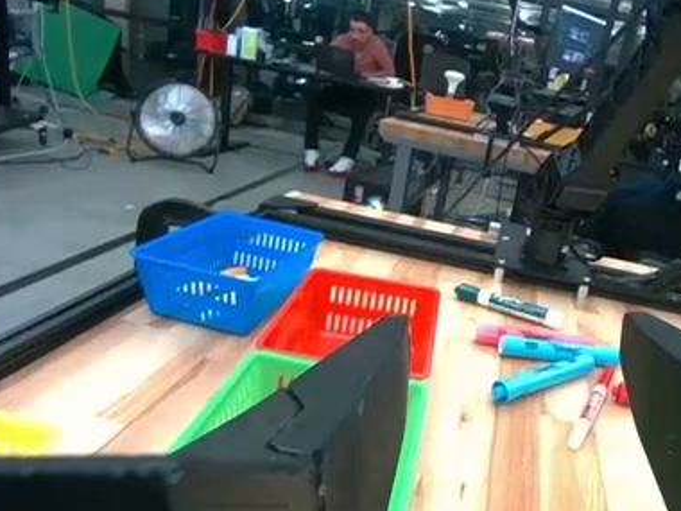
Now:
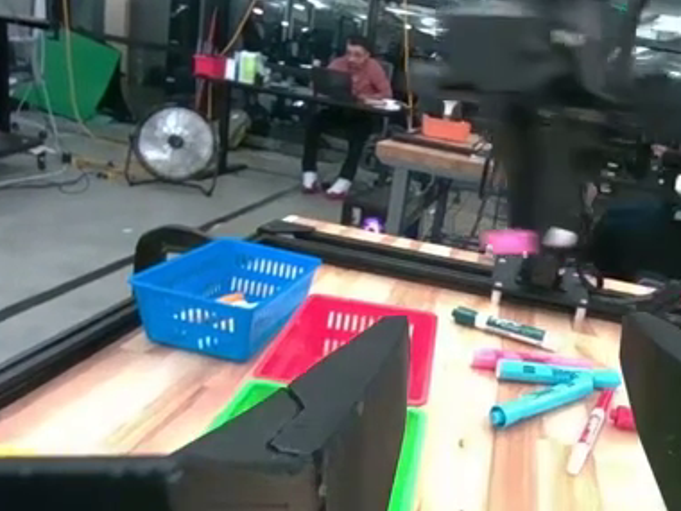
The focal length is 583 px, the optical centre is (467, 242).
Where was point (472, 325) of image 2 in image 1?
[474, 301]
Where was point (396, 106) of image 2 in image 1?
[399, 84]
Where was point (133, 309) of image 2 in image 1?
[135, 281]
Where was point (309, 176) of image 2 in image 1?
[311, 154]
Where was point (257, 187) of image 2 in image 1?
[259, 164]
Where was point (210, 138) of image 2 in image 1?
[212, 115]
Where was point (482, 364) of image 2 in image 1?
[485, 340]
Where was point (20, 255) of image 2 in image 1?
[22, 230]
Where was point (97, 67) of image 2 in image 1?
[98, 42]
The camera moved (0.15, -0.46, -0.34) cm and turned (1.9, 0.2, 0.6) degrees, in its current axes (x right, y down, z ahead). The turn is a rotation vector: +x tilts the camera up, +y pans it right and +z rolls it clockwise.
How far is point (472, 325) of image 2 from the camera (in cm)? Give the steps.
Match in image 1: (474, 301)
Lens distortion: small
Without the rotation = (474, 301) rotated by (-1.9, -0.2, -0.6) degrees = (473, 321)
Parallax in y = 321 − 325 = -4 px, too small to triangulate
Depth ≈ 64.5 cm
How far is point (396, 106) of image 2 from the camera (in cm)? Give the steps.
Match in image 1: (399, 84)
Lens distortion: small
Without the rotation = (399, 84) rotated by (-1.9, -0.2, -0.6) degrees = (396, 105)
Parallax in y = 105 − 106 = -1 px, too small to triangulate
Depth ≈ 361.6 cm
